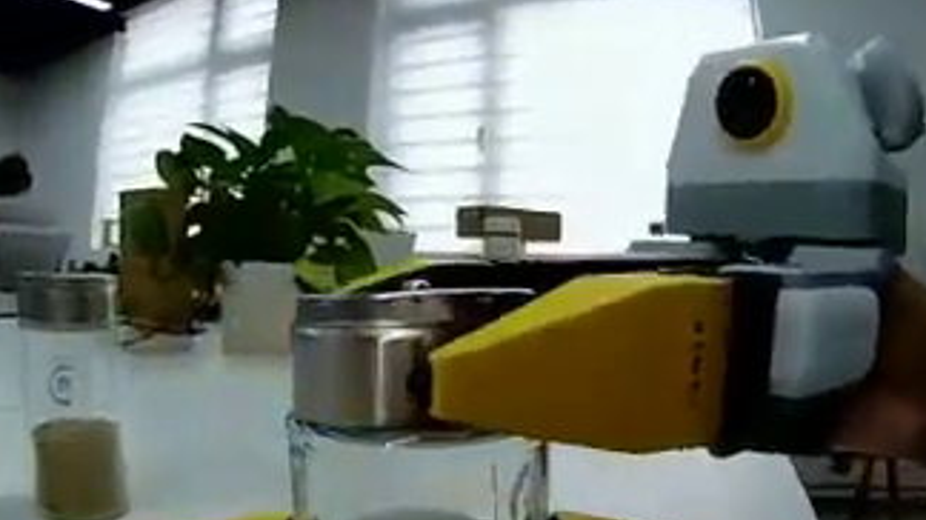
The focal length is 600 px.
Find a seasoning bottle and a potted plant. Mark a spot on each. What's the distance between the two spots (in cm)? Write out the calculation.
Seasoning bottle: at (70, 395), depth ≈ 24.1 cm
Potted plant: at (284, 201), depth ≈ 82.6 cm
Difference across the image ≈ 14.5 cm
Depth difference = 82.6 - 24.1 = 58.5 cm
Total distance = √(difference across the image² + depth difference²) = √(14.5² + 58.5²) = 60.3 cm
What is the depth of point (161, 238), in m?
0.768
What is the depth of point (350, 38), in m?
2.771
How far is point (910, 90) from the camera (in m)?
0.135
